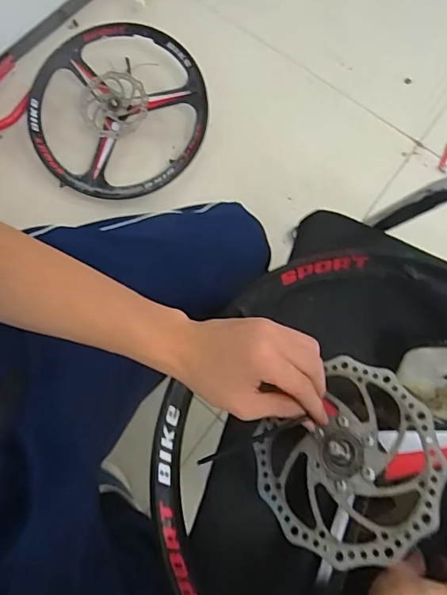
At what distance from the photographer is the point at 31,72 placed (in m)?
1.060

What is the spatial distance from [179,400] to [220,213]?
0.222 meters

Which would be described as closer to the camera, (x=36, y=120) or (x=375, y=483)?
(x=375, y=483)

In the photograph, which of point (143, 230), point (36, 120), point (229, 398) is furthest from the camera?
point (36, 120)

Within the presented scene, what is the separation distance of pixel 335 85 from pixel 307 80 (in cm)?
7.3

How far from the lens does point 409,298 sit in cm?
57.2

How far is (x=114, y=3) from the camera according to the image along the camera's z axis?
111.5 centimetres

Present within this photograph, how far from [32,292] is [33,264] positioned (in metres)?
0.023

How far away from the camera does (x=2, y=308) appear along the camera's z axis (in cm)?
36.7

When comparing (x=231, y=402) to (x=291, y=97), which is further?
(x=291, y=97)

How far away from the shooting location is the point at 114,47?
1.056 m

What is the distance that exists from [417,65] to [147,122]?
73.4 centimetres

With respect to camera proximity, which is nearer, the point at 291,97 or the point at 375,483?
the point at 375,483

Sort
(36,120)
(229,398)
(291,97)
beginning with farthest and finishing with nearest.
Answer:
(291,97), (36,120), (229,398)

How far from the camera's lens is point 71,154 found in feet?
3.479

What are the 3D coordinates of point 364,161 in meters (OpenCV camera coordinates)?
(0.337, -0.340, 1.087)

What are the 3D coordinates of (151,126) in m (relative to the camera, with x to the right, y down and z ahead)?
(-0.178, -0.429, 1.076)

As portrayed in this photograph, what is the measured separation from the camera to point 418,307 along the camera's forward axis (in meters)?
0.572

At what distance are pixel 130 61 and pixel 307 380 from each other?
3.321ft

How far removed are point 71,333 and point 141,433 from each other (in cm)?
55.2

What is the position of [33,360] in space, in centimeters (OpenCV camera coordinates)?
(-19.3, 5.6, 48.3)

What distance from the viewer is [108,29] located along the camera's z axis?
0.994m

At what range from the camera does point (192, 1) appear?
1.152 metres
